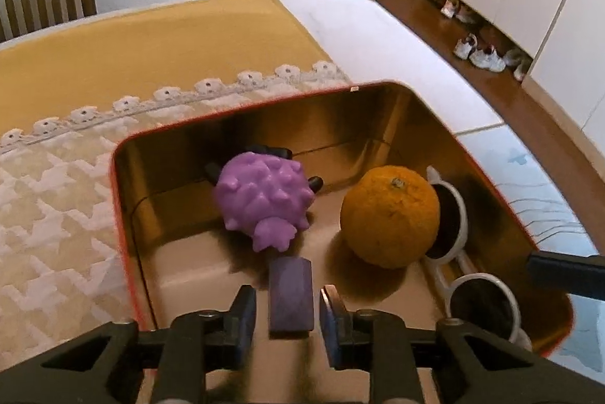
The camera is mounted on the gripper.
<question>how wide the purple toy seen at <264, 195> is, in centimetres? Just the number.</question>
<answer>4.6</answer>
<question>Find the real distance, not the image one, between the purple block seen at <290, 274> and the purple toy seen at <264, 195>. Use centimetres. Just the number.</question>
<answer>4.1</answer>
